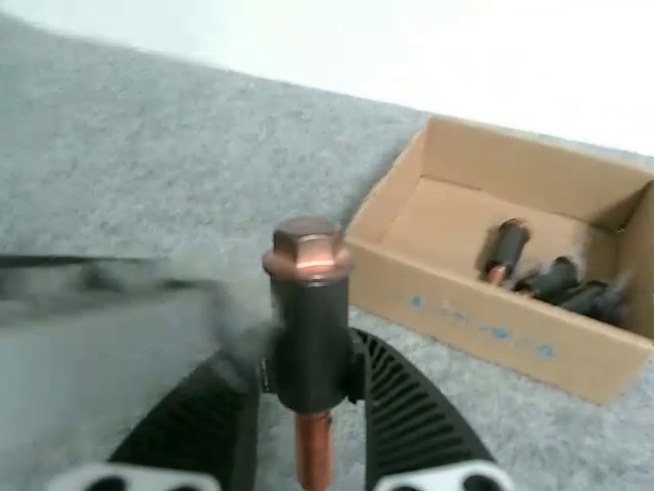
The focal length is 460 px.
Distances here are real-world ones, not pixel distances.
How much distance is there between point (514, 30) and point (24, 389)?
432 mm

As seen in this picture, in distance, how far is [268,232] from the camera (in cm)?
32.1

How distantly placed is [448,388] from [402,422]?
15.8cm

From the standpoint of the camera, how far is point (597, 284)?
268 millimetres

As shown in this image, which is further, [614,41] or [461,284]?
[614,41]

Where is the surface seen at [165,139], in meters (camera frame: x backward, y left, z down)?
(-0.406, 0.153, -0.093)

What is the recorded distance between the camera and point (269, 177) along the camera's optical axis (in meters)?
0.370

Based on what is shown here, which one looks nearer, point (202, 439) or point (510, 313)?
point (202, 439)

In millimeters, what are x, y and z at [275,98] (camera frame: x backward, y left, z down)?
(-473, 65, -151)

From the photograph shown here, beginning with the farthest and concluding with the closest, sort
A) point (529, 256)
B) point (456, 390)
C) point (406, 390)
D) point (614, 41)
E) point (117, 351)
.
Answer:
point (614, 41)
point (529, 256)
point (456, 390)
point (406, 390)
point (117, 351)

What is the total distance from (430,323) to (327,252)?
172 mm

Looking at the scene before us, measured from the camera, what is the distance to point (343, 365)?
105mm

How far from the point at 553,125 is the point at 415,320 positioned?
28.3 cm

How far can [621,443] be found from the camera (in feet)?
0.714

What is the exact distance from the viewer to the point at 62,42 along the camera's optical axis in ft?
1.841

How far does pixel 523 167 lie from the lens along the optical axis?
1.093ft

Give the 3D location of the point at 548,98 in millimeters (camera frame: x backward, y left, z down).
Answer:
(-419, -189, -133)

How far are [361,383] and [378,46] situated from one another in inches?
15.89

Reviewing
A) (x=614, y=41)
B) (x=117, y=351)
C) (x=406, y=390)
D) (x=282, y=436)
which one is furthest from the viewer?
(x=614, y=41)

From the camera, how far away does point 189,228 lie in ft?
1.054

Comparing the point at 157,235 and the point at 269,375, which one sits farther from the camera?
the point at 157,235

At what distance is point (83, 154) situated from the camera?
1.260 feet

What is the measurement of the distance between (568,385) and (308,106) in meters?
0.343
